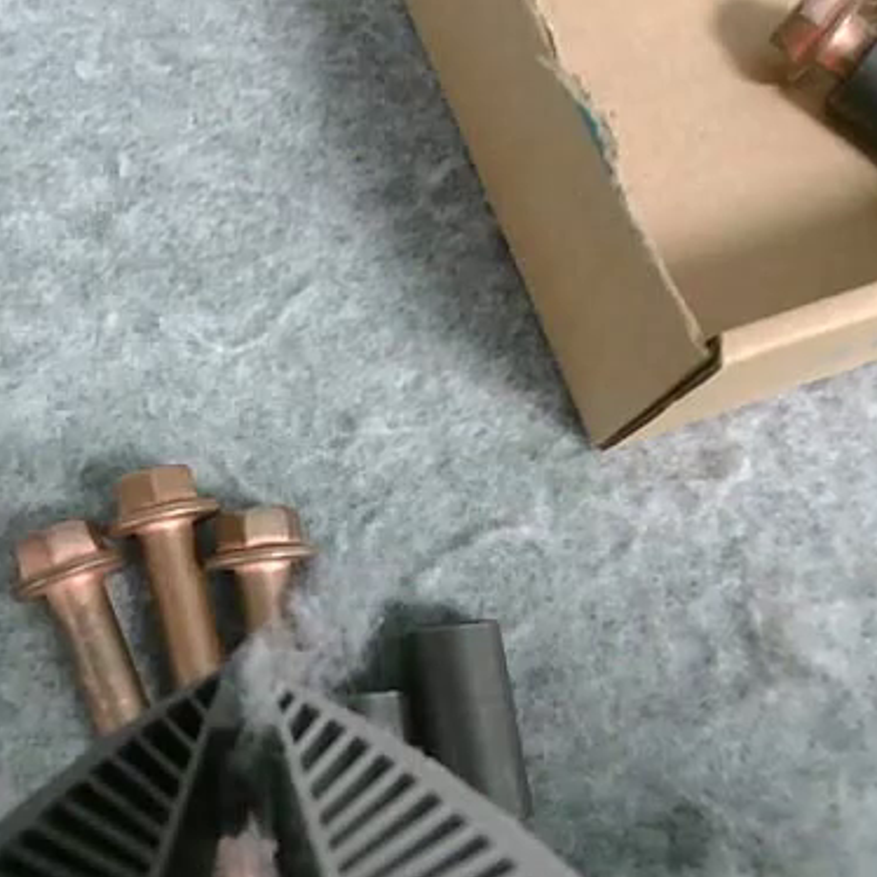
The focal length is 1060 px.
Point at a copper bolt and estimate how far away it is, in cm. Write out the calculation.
Position in the image: (259, 540)
Edge pixels: (233, 511), (285, 592)
Apparent size = √((285 - 233)² + (592 - 511)²) = 96 px
Physical size ≈ 1.7 cm
Distance = focal length × physical size / apparent size = 1060 × 1.7 / 96 = 18.8 cm
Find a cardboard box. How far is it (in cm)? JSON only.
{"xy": [714, 252], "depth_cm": 21.1}
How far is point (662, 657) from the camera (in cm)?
19.5
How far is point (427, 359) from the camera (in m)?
0.205
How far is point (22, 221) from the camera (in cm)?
20.6
